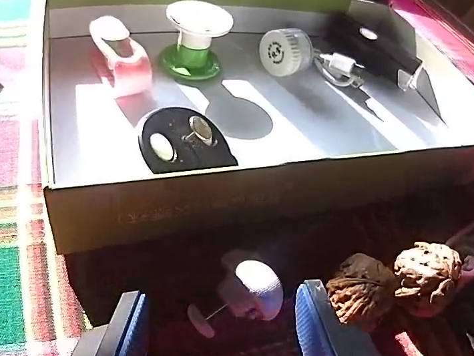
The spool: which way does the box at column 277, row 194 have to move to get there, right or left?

Left

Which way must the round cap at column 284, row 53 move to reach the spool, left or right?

Left

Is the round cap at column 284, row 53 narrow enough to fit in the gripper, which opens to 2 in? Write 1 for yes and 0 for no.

1

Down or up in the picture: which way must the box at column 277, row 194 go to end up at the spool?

Up

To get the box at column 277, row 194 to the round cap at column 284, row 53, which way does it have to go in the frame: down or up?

Up

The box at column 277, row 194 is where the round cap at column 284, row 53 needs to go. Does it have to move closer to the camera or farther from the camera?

Closer

